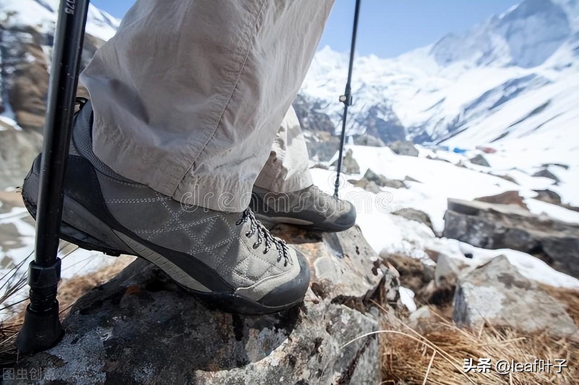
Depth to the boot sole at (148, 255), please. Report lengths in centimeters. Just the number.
34.4
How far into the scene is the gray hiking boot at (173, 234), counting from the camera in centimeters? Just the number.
33.4
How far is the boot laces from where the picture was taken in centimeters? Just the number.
40.0
